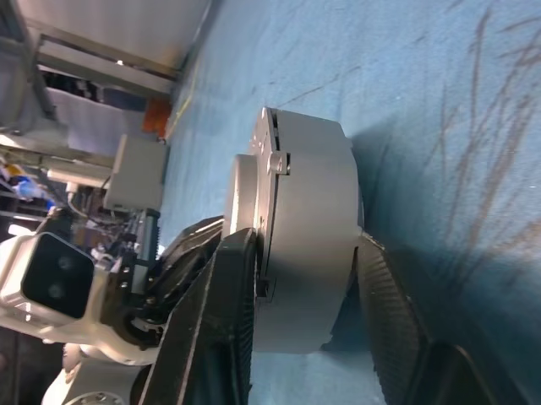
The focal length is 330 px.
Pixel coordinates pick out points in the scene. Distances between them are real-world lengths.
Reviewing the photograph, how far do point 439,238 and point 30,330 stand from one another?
0.20 metres

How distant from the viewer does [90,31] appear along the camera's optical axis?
0.85 m

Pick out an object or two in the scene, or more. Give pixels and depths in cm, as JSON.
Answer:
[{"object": "housing", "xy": [308, 229], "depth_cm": 9.0}]

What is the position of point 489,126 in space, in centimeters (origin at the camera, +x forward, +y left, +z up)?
(9.5, -6.4, 2.2)

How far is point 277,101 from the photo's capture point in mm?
255

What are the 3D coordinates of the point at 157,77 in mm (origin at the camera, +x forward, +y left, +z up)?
(945, 312, 358)

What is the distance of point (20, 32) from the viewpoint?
2.566ft

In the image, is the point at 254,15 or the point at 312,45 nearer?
the point at 312,45

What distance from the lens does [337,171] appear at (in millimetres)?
97

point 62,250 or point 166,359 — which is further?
point 62,250

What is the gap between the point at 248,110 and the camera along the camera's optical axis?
31.8 cm

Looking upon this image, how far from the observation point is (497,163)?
9.1 cm

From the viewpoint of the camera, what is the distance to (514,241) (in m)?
0.08

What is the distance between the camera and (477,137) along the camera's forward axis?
9.7cm

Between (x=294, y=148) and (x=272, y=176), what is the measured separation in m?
0.01

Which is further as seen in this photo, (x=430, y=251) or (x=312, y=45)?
(x=312, y=45)

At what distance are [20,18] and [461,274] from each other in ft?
3.37

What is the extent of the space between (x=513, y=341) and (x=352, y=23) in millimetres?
161
